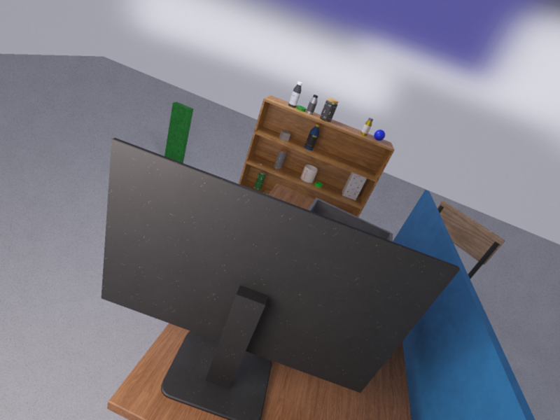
**Is the spot at pixel (x=203, y=351) less than 32 cm away from where the picture was taken?**
No.

**Is the spot at pixel (x=355, y=407) less than 30 cm away from where the picture was taken?**
No.

**Is the monitor at pixel (x=262, y=256) less than 28 cm away from where the picture was taken?**
No.

